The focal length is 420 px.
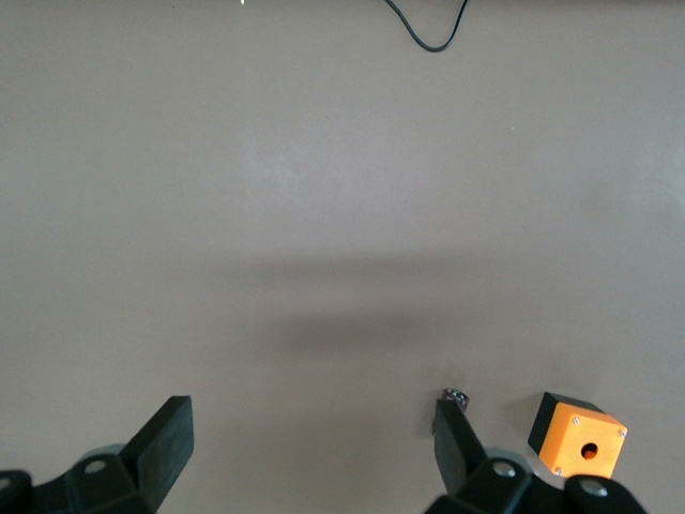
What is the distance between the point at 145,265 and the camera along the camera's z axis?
0.503 m

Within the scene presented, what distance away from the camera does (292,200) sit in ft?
1.639

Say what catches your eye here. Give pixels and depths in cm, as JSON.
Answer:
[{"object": "orange box", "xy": [578, 443], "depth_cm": 48.8}]

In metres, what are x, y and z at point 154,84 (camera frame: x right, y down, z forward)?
(-0.221, -0.203, 0.477)

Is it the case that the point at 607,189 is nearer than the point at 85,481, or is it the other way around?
the point at 85,481

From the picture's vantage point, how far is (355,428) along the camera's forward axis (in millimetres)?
539

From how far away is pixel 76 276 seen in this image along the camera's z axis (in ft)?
1.647

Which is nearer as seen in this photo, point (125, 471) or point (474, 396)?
point (125, 471)

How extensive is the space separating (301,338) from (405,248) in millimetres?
172

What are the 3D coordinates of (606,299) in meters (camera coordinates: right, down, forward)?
(0.336, 0.052, 0.529)

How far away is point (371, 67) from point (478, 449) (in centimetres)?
46.1

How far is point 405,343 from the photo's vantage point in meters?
0.527

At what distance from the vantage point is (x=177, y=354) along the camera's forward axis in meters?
0.519

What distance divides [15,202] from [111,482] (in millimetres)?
527

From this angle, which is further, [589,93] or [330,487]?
[330,487]

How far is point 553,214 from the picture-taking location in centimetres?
51.3

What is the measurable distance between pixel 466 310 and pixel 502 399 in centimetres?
13.3

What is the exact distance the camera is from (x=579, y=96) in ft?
1.628
